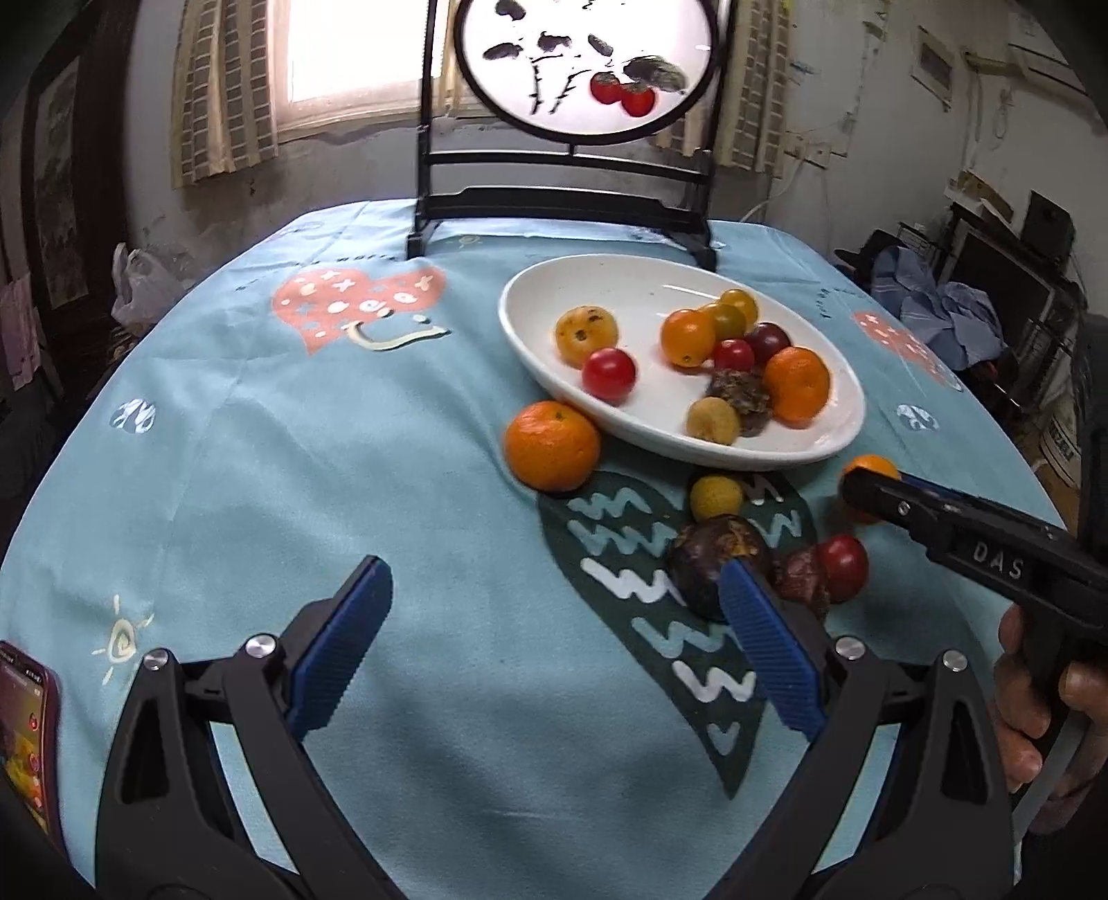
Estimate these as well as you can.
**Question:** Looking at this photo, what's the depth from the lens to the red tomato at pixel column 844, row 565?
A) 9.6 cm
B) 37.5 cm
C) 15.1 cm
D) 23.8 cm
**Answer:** C)

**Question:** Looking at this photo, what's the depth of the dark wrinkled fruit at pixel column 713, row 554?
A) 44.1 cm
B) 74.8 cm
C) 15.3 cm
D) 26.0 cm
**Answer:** C)

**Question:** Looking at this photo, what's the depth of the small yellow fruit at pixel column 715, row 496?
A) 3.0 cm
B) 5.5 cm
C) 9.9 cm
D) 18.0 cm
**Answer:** D)

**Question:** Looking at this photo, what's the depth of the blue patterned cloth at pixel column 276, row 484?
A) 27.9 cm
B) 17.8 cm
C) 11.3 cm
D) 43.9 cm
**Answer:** B)

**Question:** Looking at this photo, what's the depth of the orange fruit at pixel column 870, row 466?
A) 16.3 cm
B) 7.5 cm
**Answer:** A)

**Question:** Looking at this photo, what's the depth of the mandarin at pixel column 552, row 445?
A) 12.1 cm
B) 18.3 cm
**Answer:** B)

